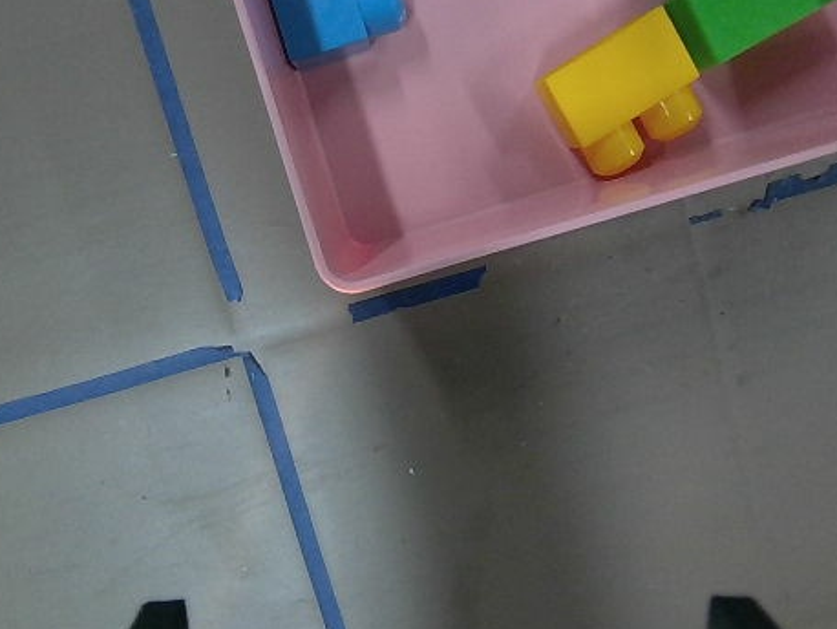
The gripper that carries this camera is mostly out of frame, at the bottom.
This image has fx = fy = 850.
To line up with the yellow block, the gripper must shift right.
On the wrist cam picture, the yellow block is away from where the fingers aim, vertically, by 14.0 centimetres up.
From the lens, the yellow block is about 39.3 centimetres away.
